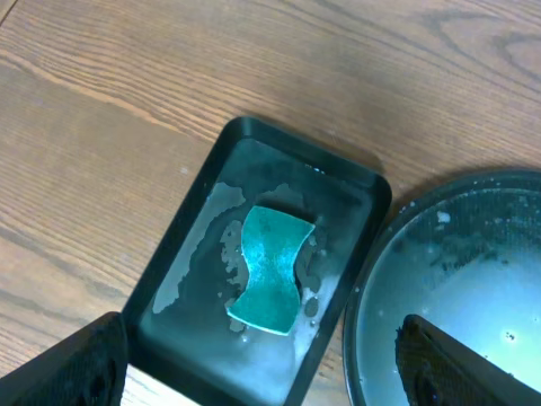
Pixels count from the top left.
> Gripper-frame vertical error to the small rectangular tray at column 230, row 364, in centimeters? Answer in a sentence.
The up/down move of the end effector in its own frame that lines it up with the small rectangular tray at column 230, row 364 is 23.6 centimetres down.
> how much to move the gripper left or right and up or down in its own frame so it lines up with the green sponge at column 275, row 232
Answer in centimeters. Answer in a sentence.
Aligning the claw with the green sponge at column 275, row 232 in the gripper's own frame takes 1.3 centimetres right and 11.4 centimetres down.
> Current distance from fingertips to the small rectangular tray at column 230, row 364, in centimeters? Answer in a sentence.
The gap between the jaw tips and the small rectangular tray at column 230, row 364 is about 30.4 centimetres.
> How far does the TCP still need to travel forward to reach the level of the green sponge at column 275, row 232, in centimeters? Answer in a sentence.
The forward distance from the fingertips along the gripper's pointing direction to the green sponge at column 275, row 232 is 24.4 centimetres.
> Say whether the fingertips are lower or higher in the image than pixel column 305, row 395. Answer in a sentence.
The fingertips are higher in the image.
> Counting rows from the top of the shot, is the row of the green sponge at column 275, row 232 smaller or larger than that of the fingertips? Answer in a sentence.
The row number is smaller for the green sponge at column 275, row 232.
